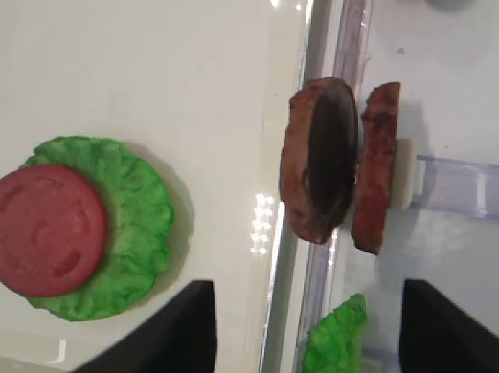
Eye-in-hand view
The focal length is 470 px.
### Tell me whether the tomato slice at x=54, y=224 is left or right of the end effector.
left

### Ignoring left-right and up-down, how far ahead of the fingers along the gripper's pointing direction is the tomato slice at x=54, y=224? In cm, please.
about 16.8 cm

